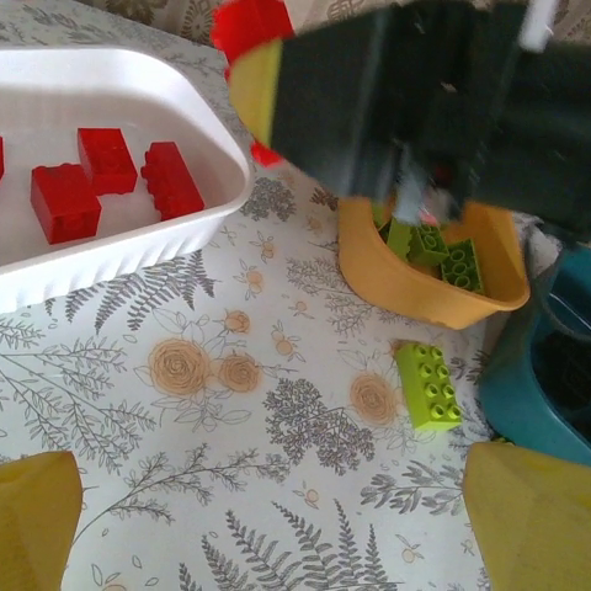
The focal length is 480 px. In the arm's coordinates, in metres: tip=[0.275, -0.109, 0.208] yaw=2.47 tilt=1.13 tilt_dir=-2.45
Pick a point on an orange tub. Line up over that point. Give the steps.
Orange tub: pixel (390, 283)
Where the gripper would land: (116, 578)
Offset right in the picture ≈ 0.166 m
Offset up in the picture ≈ 0.198 m
Picture right, in the arm's axes = (cos(yaw), sin(yaw)) = (cos(2.47), sin(2.47)) = (-0.783, 0.622)
Picture up, in the arm's axes = (-sin(yaw), cos(yaw)) = (-0.622, -0.783)
Move = offset right × picture right + offset up × picture up = 0.166 × (-0.783, 0.622) + 0.198 × (-0.622, -0.783) = (-0.253, -0.052) m
Goal = tip + move = (0.275, -0.109) + (-0.253, -0.052) = (0.022, -0.161) m
Distance to move = √((-0.253)² + (-0.052)²) = 0.258 m
Lined up before the move (within 0.02 m)? 0.258 ≥ 0.02, so no
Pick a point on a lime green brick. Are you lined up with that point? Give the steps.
Lime green brick: pixel (429, 393)
Where the gripper would land: (116, 578)
Offset right in the picture ≈ 0.200 m
Offset up in the picture ≈ 0.123 m
Picture right, in the arm's axes = (cos(yaw), sin(yaw)) = (cos(2.47), sin(2.47)) = (-0.783, 0.622)
Picture up, in the arm's axes = (-sin(yaw), cos(yaw)) = (-0.622, -0.783)
Move = offset right × picture right + offset up × picture up = 0.200 × (-0.783, 0.622) + 0.123 × (-0.622, -0.783) = (-0.233, 0.028) m
Goal = tip + move = (0.275, -0.109) + (-0.233, 0.028) = (0.042, -0.081) m
Distance to move = √((-0.233)² + 0.028²) = 0.235 m
Lined up (within 0.02 m)? 0.235 ≥ 0.02, so no
